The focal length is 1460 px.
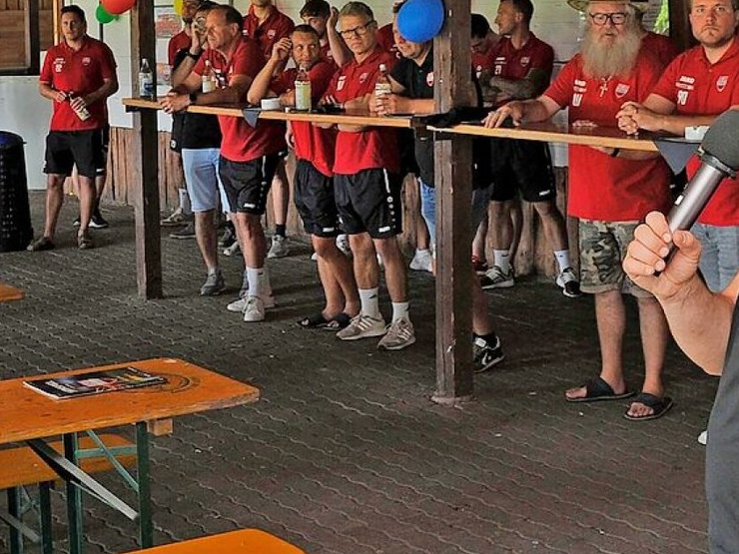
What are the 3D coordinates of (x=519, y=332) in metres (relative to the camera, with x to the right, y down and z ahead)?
(0.83, 0.31, 8.01)

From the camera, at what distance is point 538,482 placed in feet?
17.7

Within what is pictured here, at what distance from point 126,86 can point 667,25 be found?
6811 millimetres

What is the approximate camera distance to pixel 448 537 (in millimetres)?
4845

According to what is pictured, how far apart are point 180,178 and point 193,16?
8.05 ft

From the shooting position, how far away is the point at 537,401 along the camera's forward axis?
6537 millimetres

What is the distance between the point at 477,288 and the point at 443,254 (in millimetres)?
446

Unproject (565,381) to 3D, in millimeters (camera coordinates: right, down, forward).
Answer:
(928, 496, 6886)

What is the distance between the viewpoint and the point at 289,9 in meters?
11.8

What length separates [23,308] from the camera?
29.3 ft

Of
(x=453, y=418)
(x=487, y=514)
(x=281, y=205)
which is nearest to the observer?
(x=487, y=514)

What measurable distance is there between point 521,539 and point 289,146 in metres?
5.54

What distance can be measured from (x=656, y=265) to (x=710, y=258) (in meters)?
3.94

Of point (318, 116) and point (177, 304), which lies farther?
point (177, 304)

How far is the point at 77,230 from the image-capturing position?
12406 mm

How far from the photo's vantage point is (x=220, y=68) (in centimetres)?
873

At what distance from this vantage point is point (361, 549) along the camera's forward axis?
15.6 feet

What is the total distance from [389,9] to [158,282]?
2851 mm

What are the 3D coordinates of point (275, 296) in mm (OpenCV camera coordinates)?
(-592, 125, 9210)

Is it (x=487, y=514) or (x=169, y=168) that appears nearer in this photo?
(x=487, y=514)

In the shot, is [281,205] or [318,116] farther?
[281,205]

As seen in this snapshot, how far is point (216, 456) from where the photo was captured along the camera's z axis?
5851 millimetres

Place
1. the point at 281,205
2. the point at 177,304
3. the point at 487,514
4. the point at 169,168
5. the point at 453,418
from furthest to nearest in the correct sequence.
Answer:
the point at 169,168, the point at 281,205, the point at 177,304, the point at 453,418, the point at 487,514
